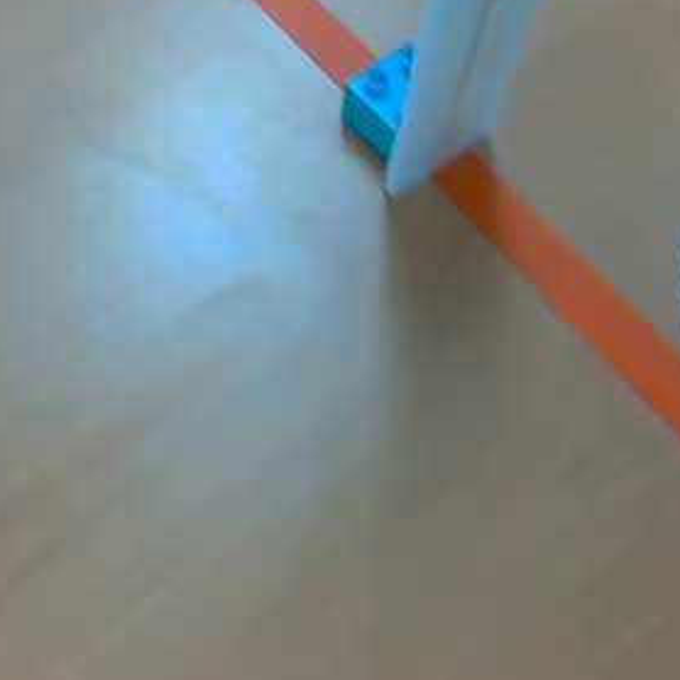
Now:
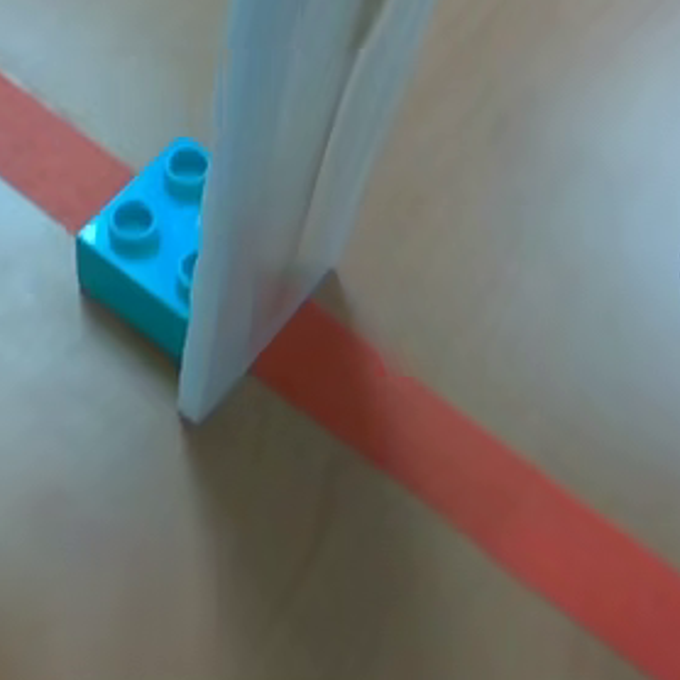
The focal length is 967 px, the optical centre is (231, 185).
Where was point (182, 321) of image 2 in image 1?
[393, 142]
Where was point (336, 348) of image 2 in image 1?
[482, 179]
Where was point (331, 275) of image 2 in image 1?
[485, 135]
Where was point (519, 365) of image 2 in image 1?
[593, 210]
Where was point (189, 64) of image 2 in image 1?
[427, 8]
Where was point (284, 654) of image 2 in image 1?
[419, 317]
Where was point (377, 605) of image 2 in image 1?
[475, 308]
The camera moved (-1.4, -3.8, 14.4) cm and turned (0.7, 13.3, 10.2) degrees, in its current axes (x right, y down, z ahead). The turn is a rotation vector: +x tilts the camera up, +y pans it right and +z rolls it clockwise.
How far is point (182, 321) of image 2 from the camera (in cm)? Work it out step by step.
In image 1: (393, 142)
Lens distortion: small
Without the rotation = (393, 142) rotated by (-0.7, -13.3, -10.2) degrees = (159, 146)
Parallax in y = 146 - 321 = -175 px
Pixels from centre = 146 - 185 = -39 px
Depth = (focal length * move down - pixels from centre * move ahead) / parallax = (967 * (-3.8) - (-39) * 14.4) / (-175) = (-3674.6 - (-561.6)) / (-175) = -3113 / (-175) = 17.8 cm
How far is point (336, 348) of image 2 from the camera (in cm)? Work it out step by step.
In image 1: (482, 179)
Lens distortion: small
Without the rotation = (482, 179) rotated by (-0.7, -13.3, -10.2) degrees = (249, 167)
Parallax in y = 167 - 348 = -181 px
Pixels from centre = 167 - 185 = -18 px
Depth = (focal length * move down - pixels from centre * move ahead) / parallax = (967 * (-3.8) - (-18) * 14.4) / (-181) = (-3674.6 - (-259.2)) / (-181) = -3415.4 / (-181) = 18.9 cm
